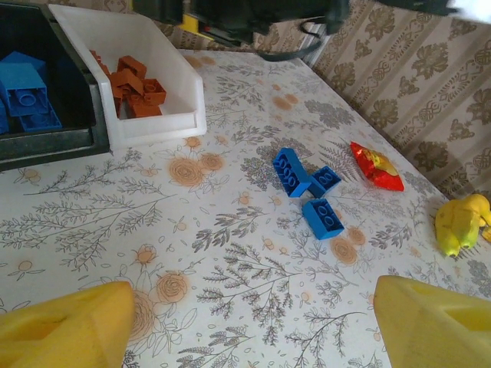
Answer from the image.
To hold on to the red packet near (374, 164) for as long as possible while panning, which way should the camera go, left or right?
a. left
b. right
b
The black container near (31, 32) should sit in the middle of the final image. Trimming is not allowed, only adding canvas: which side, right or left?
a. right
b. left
b
